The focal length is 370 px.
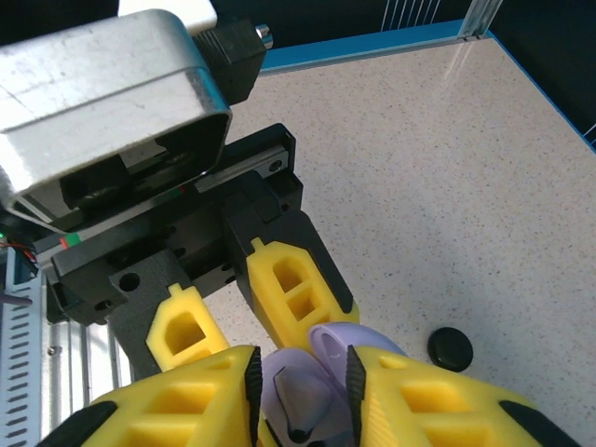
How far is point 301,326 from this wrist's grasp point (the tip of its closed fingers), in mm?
18

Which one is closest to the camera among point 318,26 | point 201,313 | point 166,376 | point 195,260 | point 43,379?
point 166,376

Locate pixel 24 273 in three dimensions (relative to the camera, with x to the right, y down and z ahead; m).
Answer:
(-0.331, 0.055, 0.434)

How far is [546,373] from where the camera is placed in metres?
0.409

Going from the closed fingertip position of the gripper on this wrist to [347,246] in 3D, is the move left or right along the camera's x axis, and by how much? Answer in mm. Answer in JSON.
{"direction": "right", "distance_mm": 61}

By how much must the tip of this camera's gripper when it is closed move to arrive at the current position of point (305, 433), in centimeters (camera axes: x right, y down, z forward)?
(0.0, 1.9, 0.1)

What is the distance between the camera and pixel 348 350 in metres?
0.092

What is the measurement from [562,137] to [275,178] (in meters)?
0.639

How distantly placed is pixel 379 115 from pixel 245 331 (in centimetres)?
39.7

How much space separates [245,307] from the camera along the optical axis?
0.427m

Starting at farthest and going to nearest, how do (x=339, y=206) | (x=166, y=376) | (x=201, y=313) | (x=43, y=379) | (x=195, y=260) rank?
(x=339, y=206)
(x=43, y=379)
(x=195, y=260)
(x=201, y=313)
(x=166, y=376)

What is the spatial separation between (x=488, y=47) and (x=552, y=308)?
51.1 cm

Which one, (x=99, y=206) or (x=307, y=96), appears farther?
(x=307, y=96)

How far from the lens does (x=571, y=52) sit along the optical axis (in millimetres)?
602

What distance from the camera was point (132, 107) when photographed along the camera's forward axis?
0.212ft

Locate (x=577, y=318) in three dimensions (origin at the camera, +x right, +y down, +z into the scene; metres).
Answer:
(0.342, 0.111, 0.443)

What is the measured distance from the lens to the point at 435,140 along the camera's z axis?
57.0cm

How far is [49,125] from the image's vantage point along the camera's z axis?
0.061 meters

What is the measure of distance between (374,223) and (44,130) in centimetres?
45.5

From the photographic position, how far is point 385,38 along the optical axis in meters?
0.698

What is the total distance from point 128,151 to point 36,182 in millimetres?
16

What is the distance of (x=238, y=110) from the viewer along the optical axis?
578 millimetres

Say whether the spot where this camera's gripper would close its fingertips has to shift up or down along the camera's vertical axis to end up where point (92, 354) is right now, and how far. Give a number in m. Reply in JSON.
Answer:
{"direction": "down", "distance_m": 0.104}

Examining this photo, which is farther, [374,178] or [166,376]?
[374,178]

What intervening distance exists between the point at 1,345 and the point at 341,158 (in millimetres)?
474

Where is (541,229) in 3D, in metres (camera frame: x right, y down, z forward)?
(0.336, 0.003, 0.501)

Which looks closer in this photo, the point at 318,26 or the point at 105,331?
the point at 105,331
